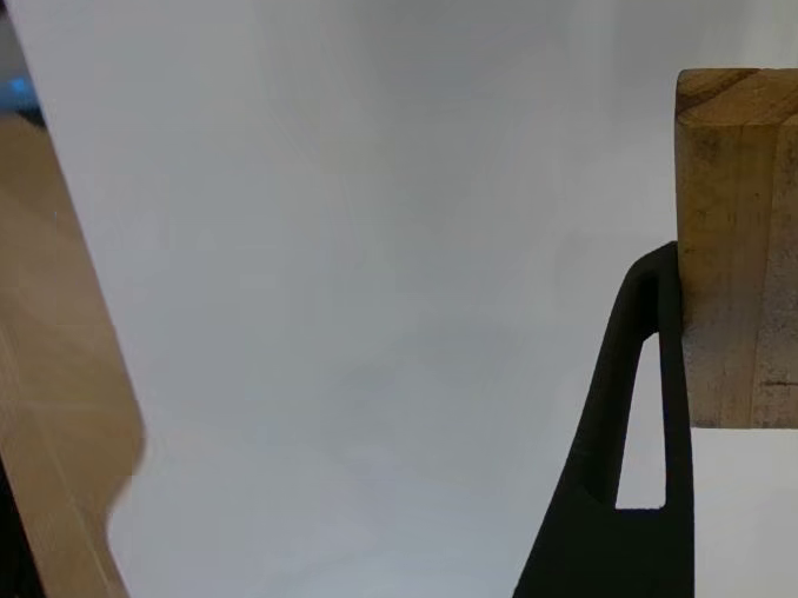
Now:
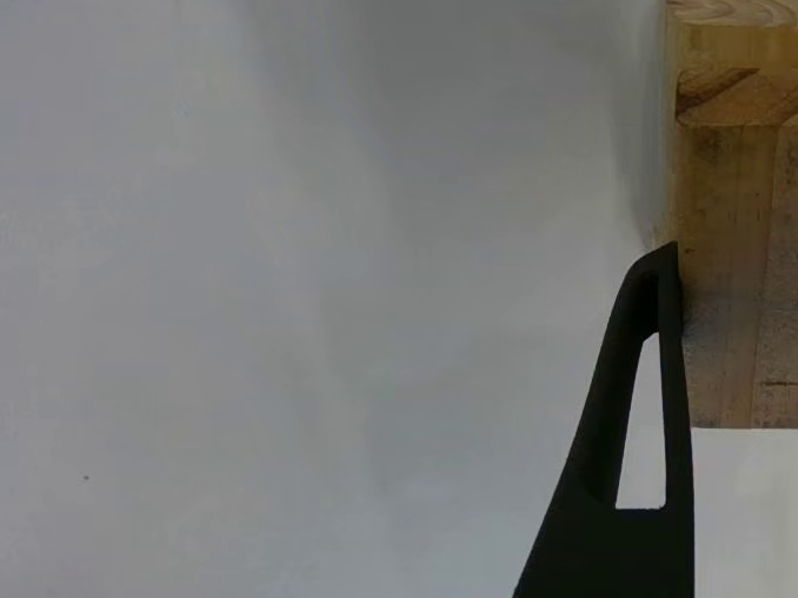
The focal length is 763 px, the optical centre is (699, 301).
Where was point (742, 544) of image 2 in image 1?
hidden
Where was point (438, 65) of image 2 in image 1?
out of view
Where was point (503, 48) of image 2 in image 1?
out of view
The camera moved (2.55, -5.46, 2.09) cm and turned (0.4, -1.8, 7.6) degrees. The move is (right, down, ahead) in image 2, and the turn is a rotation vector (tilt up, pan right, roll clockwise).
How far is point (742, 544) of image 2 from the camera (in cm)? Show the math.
Same point in image 1: hidden, so can't triangulate
Depth by eye ~ 23.9 cm
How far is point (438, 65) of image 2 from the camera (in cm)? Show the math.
Same point in image 1: out of view, so can't triangulate
Depth by eye ~ 16.4 cm
